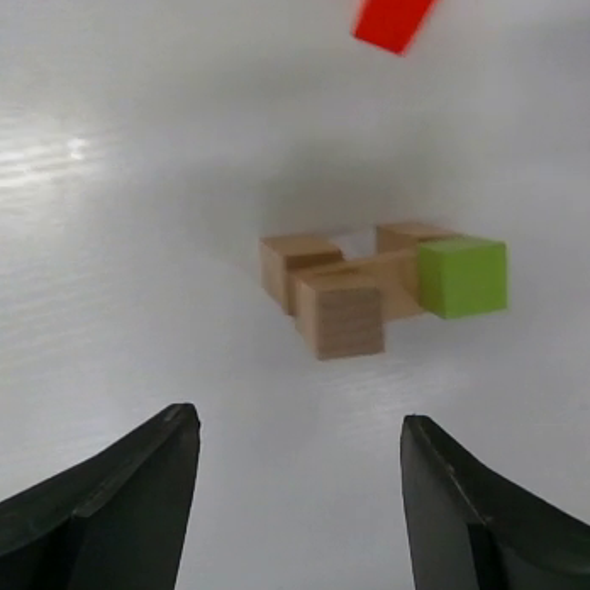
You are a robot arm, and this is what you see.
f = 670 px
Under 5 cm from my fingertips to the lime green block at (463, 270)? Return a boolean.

false

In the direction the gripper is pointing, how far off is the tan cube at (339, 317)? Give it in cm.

Close to 7.0 cm.

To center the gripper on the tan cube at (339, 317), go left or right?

It's right for the tan cube at (339, 317).

